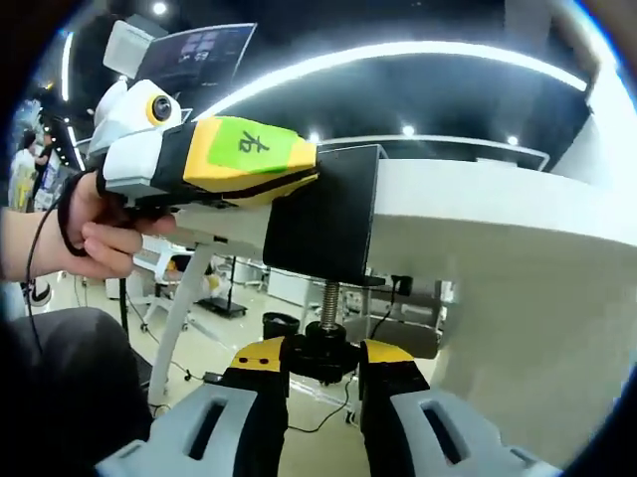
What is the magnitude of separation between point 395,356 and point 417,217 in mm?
61

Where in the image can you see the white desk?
[498,258]

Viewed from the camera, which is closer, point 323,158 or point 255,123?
point 255,123

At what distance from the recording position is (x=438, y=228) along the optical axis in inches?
2.97

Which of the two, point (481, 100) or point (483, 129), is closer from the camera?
point (481, 100)

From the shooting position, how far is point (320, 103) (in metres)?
2.609

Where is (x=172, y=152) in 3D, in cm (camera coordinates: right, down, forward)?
(-6.1, -3.4, 6.1)

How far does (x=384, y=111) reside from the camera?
251.7 centimetres

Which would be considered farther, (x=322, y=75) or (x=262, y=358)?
(x=322, y=75)

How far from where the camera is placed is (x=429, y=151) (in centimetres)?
301.2

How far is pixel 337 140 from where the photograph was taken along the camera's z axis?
10.774ft

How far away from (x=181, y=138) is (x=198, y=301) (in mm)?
2400

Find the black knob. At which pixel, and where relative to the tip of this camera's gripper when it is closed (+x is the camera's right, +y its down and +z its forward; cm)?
(323,356), offset (-1.3, 0.1, -3.9)

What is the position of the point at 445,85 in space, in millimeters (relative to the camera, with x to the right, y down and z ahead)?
(1423, -1855, 1740)

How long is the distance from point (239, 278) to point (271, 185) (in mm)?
3819

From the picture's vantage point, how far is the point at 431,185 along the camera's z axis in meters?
0.068

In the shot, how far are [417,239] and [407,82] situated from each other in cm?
279.1

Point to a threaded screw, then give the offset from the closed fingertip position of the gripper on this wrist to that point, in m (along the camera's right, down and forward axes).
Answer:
[329,301], offset (-0.010, -0.025, -0.030)

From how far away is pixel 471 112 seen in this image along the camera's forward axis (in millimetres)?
1961

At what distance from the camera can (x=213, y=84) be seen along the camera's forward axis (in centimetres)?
55.2
